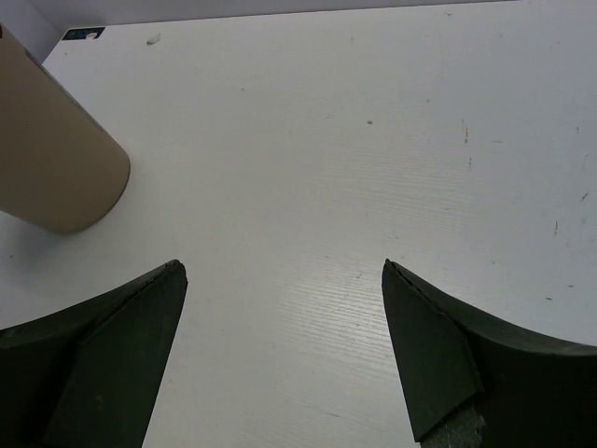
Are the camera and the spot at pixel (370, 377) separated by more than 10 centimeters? Yes
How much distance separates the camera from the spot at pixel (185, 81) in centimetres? 58.3
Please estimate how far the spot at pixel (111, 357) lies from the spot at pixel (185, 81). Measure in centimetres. 57.7
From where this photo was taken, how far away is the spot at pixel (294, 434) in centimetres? 31.8
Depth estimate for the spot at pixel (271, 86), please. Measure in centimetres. 52.3
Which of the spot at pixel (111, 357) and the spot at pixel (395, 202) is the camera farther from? spot at pixel (395, 202)
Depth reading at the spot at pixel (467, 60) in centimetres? 44.7
